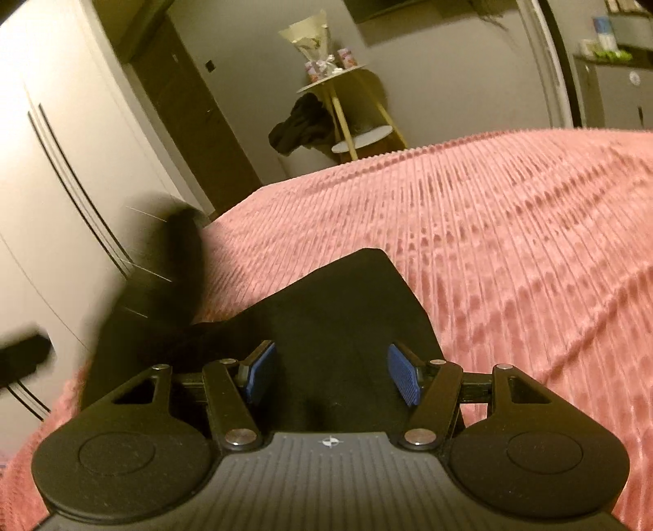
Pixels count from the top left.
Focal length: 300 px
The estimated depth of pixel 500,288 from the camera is 19.7 cm.
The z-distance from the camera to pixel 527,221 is 23.1 cm.
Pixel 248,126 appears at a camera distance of 227.0 cm.
